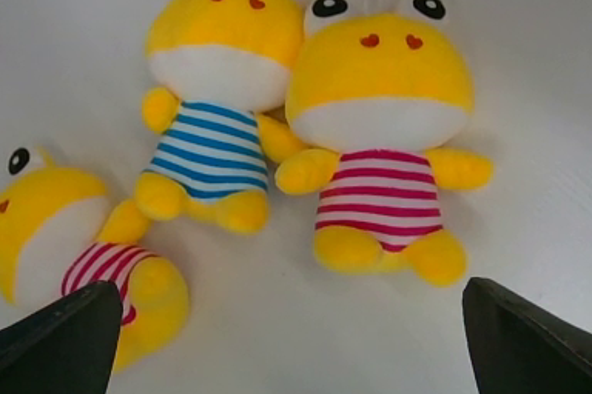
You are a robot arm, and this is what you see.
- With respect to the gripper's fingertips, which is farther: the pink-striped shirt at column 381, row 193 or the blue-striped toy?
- The blue-striped toy.
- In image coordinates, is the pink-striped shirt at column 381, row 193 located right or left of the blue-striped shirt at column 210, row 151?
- Right.
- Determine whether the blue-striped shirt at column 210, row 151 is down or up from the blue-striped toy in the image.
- Down.
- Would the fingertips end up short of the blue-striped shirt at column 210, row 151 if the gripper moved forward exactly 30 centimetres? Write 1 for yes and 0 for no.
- 0
